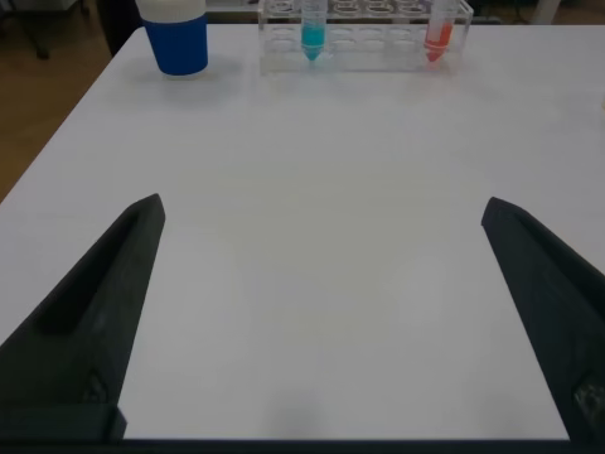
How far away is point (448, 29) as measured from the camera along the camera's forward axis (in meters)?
0.46

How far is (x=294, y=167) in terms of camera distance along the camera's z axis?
0.37 meters

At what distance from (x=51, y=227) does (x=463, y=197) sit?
0.33 metres

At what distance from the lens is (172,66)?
18.13 inches

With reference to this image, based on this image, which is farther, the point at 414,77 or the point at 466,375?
the point at 414,77

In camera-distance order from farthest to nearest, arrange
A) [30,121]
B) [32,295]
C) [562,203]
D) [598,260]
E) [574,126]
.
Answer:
[30,121] > [574,126] > [562,203] > [598,260] > [32,295]

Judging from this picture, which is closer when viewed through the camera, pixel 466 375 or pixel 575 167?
pixel 466 375

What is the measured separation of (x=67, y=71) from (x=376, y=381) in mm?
2413

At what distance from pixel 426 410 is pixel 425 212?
157 millimetres

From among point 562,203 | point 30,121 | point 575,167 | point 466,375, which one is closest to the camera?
point 466,375

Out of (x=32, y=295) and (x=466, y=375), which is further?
(x=32, y=295)

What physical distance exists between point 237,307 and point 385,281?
101mm

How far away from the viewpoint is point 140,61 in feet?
1.67

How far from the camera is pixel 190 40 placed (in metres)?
0.44

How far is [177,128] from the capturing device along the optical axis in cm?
40.5

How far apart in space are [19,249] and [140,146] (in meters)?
0.14

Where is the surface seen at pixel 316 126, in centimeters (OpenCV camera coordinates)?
(1.4, -10.1, 41.1)

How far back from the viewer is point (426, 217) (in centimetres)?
32.4

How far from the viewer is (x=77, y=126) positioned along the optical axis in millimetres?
404

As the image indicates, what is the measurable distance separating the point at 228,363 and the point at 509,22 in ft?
10.16

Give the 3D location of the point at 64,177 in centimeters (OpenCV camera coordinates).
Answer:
(-20.8, -4.3, 34.8)

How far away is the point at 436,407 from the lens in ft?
0.73

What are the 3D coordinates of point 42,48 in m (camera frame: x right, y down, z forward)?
(-1.427, -0.977, 2.169)
